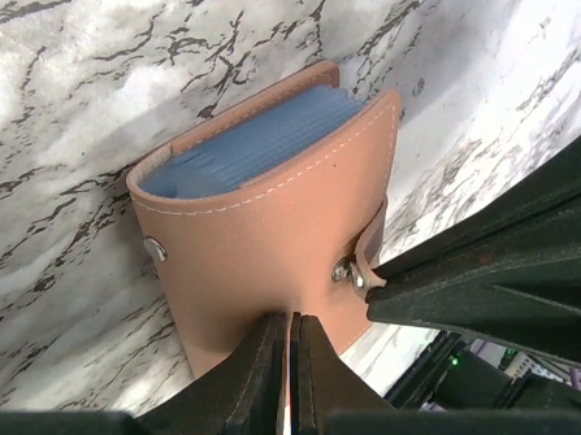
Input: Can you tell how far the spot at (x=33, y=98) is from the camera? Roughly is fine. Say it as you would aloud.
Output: Ten centimetres.
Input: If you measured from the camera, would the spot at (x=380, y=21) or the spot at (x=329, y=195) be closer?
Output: The spot at (x=329, y=195).
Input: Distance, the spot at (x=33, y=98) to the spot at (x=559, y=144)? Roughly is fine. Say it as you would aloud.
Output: Forty-four centimetres.
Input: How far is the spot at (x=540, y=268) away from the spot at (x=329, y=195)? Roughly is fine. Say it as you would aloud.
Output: Six centimetres.
